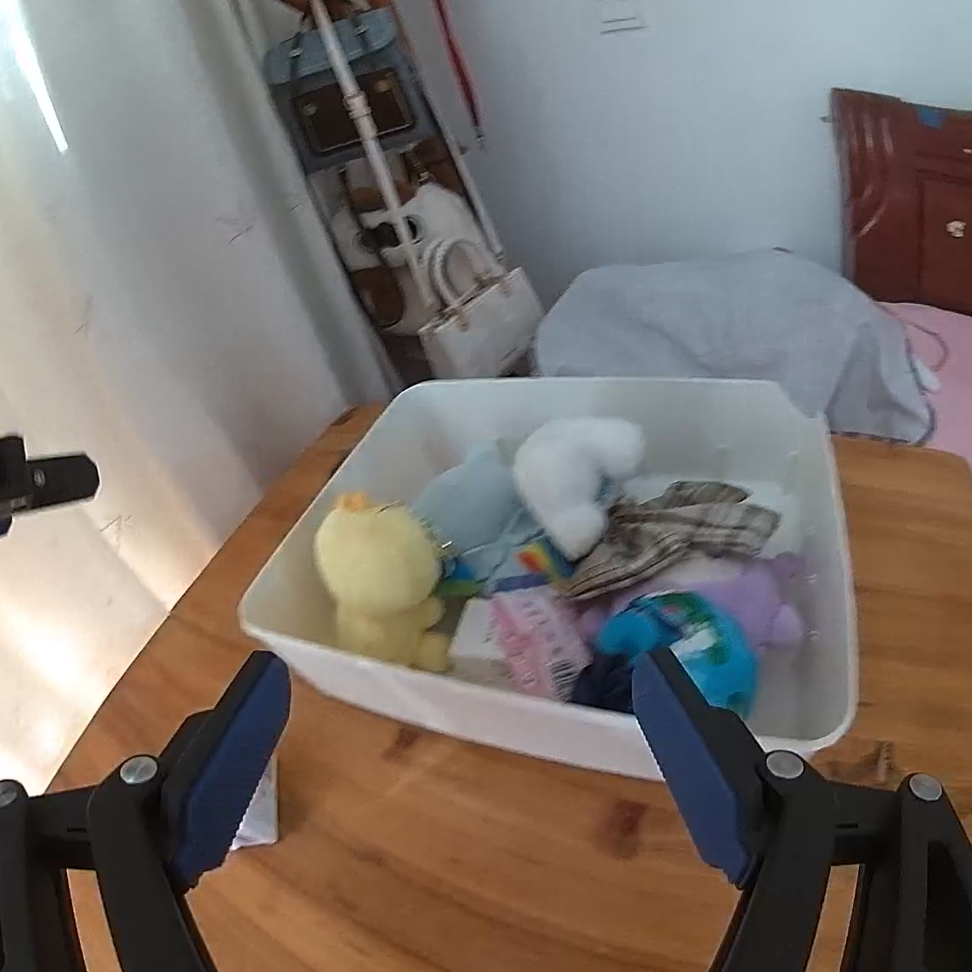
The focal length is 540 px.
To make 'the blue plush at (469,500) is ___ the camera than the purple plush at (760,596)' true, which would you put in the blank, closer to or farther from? Farther from.
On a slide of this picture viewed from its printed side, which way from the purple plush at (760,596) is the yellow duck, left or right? Left.
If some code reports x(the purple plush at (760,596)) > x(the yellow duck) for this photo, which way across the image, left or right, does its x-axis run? Right.
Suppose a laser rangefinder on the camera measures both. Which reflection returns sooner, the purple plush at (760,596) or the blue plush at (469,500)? The purple plush.
